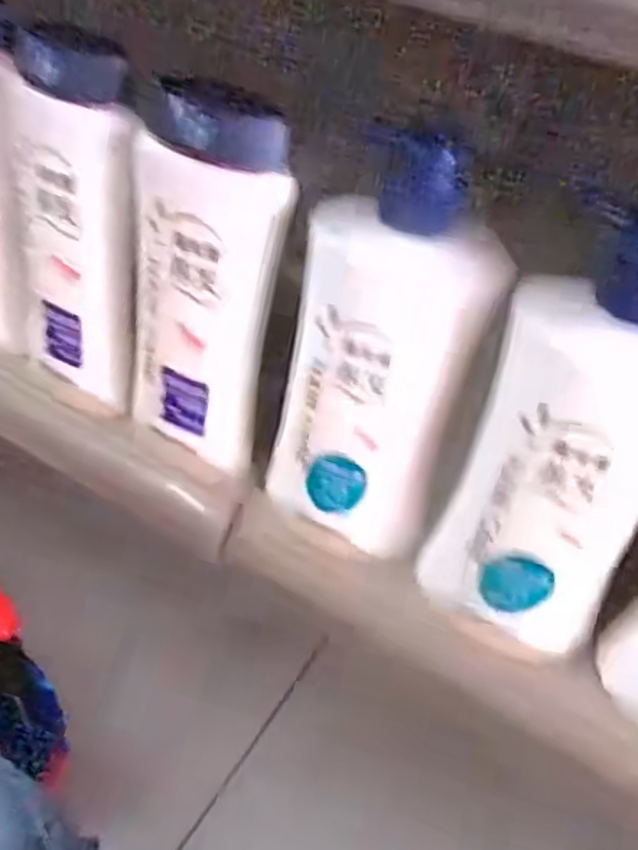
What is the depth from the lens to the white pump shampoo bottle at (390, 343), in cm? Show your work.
Opposite edges: (448, 133), (306, 521)
Actual span across the view ≈ 19.1 cm
Span in the image = √((448 - 306)² + (521 - 133)²) = 413 px
Focal length ≈ 820 px
Distance from the camera = focal length × actual span / span in the image = 820 × 19.1 / 413 = 37.9 cm
